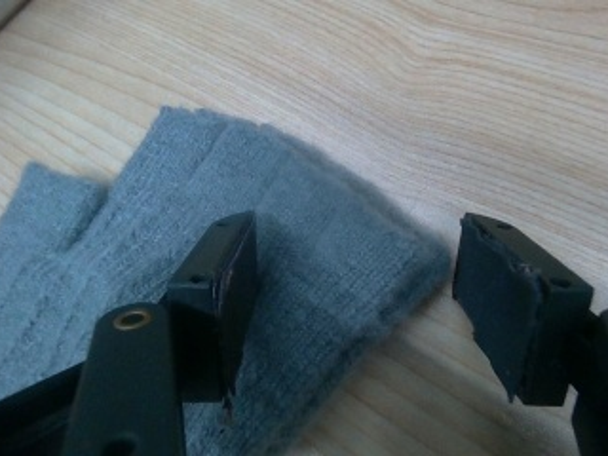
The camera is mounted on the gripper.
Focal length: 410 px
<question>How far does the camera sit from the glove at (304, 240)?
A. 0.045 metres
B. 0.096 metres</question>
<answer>B</answer>
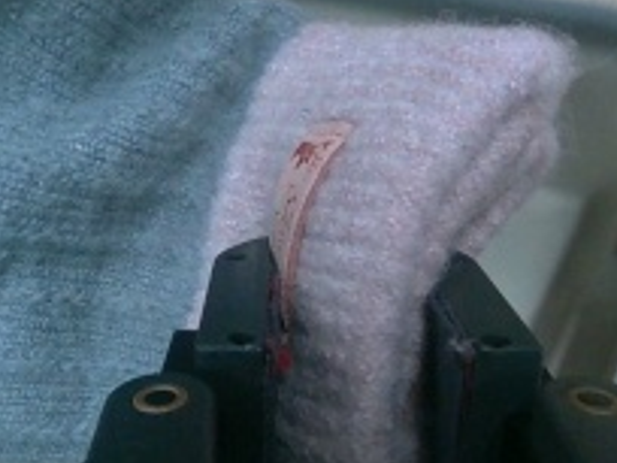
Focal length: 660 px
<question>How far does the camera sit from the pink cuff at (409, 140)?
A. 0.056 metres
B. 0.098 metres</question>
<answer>B</answer>
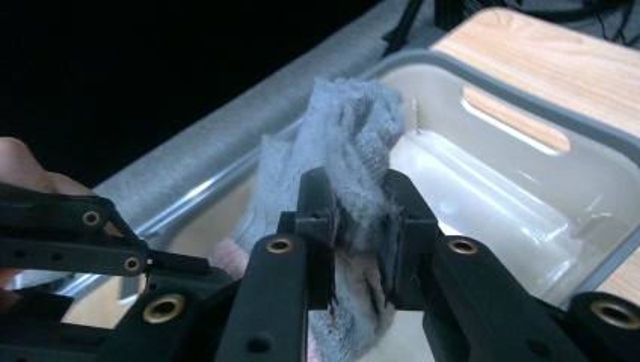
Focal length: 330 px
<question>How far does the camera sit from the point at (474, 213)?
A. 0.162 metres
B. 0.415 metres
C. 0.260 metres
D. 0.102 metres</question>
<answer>C</answer>
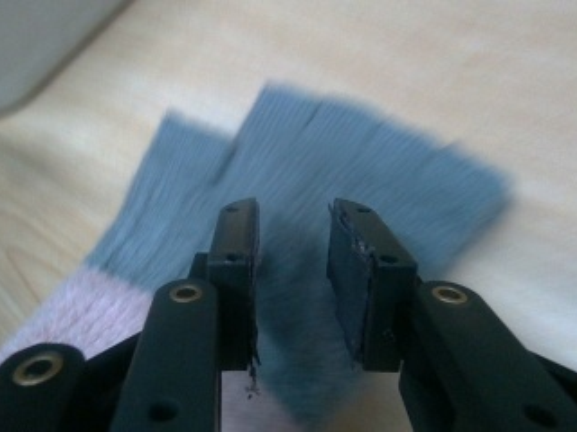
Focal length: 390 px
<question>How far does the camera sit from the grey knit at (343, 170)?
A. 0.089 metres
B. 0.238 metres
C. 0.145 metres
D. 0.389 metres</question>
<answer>C</answer>
